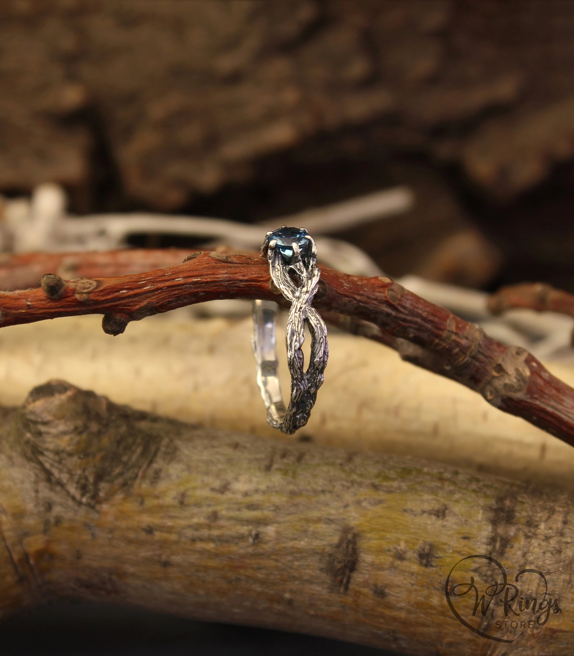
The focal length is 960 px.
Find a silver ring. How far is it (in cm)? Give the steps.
Pixel: (301, 294)
Edge pixels: (289, 434), (291, 227)
Size in pixels = sqrt((291 - 289)^2 + (434 - 227)^2) = 207 px
Actual size: about 2.3 cm
Depth = focal length * actual size / size in pixels = 960 * 2.3 / 207 = 10.7 cm
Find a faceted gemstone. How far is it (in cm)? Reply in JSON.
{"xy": [288, 243], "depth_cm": 10.7}
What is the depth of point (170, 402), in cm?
14.4
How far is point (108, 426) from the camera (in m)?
0.117
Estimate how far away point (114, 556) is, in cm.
11.5
